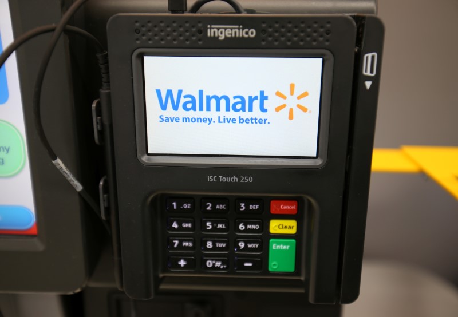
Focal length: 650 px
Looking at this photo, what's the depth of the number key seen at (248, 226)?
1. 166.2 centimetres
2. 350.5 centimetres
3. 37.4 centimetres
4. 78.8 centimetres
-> 3.
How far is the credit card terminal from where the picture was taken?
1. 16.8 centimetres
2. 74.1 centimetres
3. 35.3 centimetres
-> 3.
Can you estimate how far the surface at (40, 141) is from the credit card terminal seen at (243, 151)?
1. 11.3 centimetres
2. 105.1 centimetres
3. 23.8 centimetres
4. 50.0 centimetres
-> 1.
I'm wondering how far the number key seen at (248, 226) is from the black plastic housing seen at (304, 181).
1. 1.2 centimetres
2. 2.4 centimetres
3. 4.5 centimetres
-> 3.
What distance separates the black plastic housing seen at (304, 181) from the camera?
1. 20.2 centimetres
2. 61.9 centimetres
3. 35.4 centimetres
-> 3.
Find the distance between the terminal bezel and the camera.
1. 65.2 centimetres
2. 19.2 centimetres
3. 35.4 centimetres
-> 3.
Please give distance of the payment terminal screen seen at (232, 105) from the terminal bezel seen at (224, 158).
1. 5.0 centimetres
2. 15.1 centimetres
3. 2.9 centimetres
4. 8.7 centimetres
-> 3.
